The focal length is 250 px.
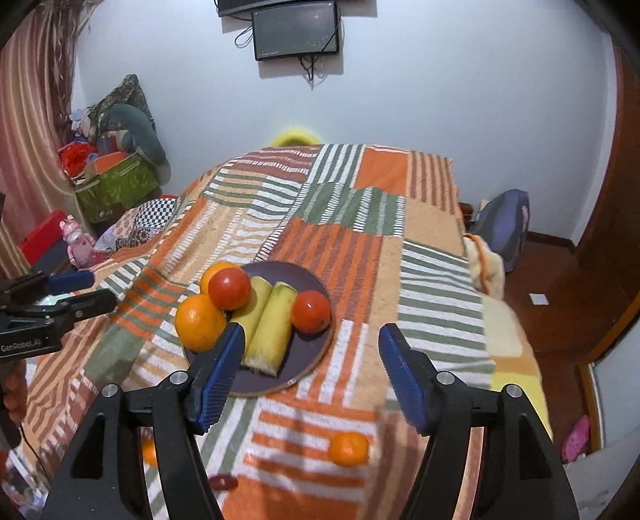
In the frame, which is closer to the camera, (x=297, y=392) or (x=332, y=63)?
(x=297, y=392)

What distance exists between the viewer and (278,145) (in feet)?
4.03

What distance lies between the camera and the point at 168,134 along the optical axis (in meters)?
1.23

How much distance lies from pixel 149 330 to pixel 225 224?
0.24 meters

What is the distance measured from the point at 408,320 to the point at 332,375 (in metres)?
0.12

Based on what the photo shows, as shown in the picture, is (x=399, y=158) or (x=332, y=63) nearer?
(x=399, y=158)

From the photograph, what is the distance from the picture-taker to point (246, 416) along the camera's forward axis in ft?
0.69

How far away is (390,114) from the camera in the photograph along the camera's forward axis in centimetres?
106.1

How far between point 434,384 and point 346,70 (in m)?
1.29

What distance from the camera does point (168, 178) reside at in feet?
4.72

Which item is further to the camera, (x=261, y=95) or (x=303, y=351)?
(x=261, y=95)

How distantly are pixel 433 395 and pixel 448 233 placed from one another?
432 millimetres

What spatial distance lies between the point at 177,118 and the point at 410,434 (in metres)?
1.68

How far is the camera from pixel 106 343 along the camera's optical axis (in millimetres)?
263

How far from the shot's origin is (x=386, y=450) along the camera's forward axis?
18.0 centimetres

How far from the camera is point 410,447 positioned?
7.08 inches

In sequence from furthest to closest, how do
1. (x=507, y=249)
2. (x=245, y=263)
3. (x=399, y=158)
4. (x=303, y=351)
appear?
(x=507, y=249)
(x=399, y=158)
(x=245, y=263)
(x=303, y=351)

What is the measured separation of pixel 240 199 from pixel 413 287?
0.37 meters

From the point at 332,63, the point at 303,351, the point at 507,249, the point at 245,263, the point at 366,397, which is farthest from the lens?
the point at 507,249

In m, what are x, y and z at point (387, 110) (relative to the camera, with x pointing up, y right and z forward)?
(0.732, 0.335, 1.053)

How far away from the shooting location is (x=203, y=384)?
0.07m

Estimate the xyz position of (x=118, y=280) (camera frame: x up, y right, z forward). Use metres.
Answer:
(-0.034, -0.364, 0.348)

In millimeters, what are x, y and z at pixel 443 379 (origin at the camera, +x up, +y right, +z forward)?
(-41, 43, 73)
